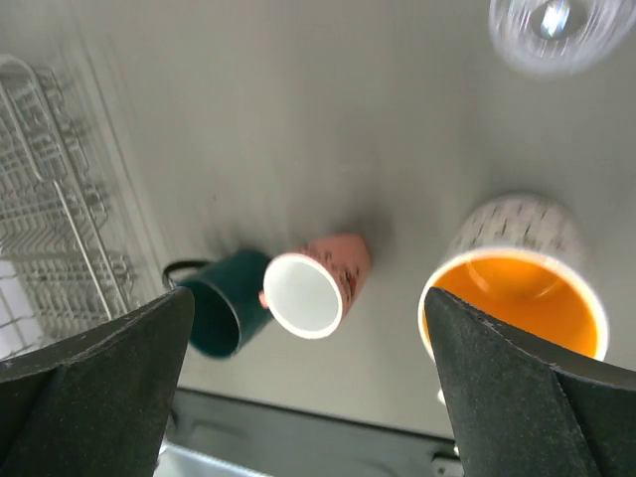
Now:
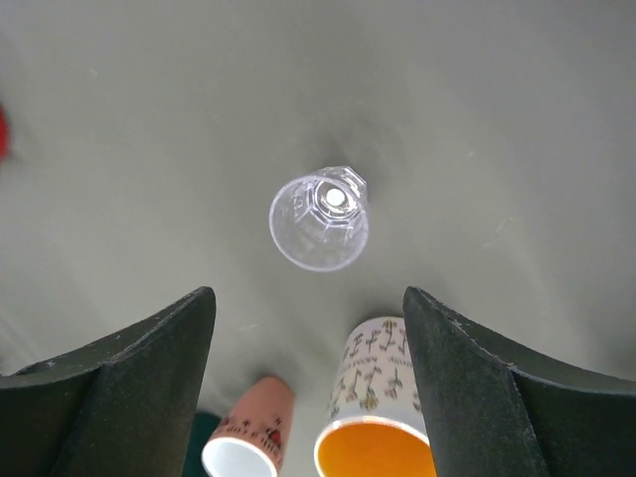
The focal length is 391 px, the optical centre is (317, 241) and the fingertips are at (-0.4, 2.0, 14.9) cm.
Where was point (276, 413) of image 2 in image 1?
[357, 265]
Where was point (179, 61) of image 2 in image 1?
out of view
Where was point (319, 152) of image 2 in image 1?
out of view
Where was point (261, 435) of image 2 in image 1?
[341, 273]
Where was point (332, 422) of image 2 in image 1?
[465, 255]
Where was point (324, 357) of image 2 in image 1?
[431, 225]
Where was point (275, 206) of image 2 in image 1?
out of view
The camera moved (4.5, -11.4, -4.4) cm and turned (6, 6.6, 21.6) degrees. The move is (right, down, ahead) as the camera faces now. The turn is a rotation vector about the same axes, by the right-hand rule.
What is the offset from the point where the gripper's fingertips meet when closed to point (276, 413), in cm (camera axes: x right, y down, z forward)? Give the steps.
Match in image 1: (357, 265)
Lens distortion: small
Corrected for the turn = (357, 265) rotated by (-6, -6.6, -21.6) degrees = (327, 297)
Shift in y = 297 - 413 = -116 px
Pixels from centre = 297 - 241 = 56 px
Depth = (focal length × move down - pixels from centre × move ahead) / shift = (391 × (-11.4) - 56 × (-4.4)) / (-116) = (-4457.4 - (-246.4)) / (-116) = -4211 / (-116) = 36.3 cm
Right of the camera ≈ -3.9 cm
Down from the camera ≈ 16.1 cm
Offset = (right, down, depth) - fingertips = (-3.9, 16.1, 36.3) - (-0.4, 2.0, 14.9) = (-3.5, 14.1, 21.4) cm
If I closed now, would that point be between the fingertips? no
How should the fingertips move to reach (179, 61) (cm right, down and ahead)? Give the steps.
Match in image 1: out of view, so can't triangulate
Estimated depth ≈ 29.9 cm
Right of the camera ≈ -10.7 cm
Down from the camera ≈ -14.0 cm
Offset = (right, down, depth) - fingertips = (-10.7, -14.0, 29.9) - (-0.4, 2.0, 14.9) = (-10.3, -16.0, 15.0) cm
If I closed now, would that point be between the fingertips? no
